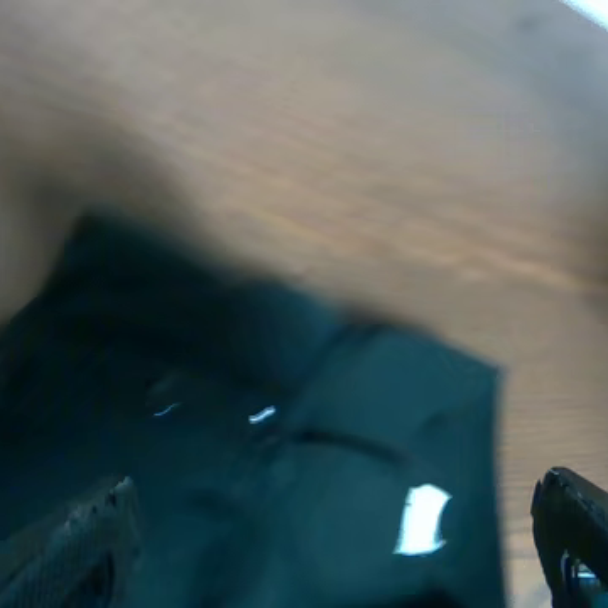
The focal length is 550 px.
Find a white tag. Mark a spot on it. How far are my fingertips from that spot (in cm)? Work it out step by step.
Where the fingertips would meet: pixel (332, 499), depth ~ 9.5 cm
White tag: pixel (426, 499), depth ~ 27.3 cm
Forward = object depth - fingertip depth = 27.3 - 9.5 = 17.8 cm
Right of the fingertips ~ 4.5 cm
Down from the fingertips ~ 6.3 cm
Distance = sqrt(forward**2 + right**2 + down**2) = sqrt(17.8**2 + 4.5**2 + 6.3**2) = 19.4 cm
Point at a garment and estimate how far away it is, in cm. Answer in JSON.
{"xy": [287, 419], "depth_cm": 24.7}
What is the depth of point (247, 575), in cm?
22.0
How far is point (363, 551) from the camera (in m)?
0.248
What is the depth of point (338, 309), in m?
0.296
